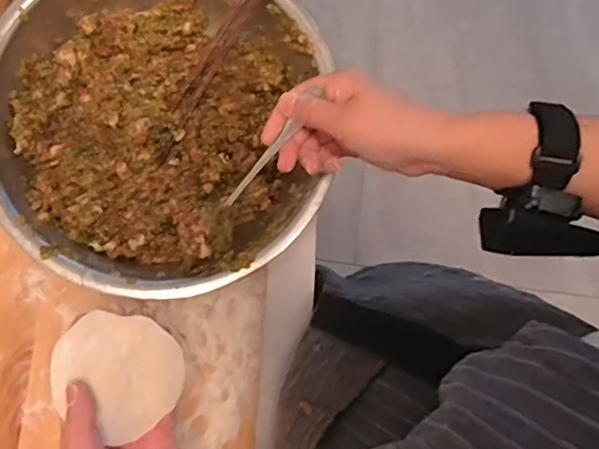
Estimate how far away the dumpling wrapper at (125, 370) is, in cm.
35.5
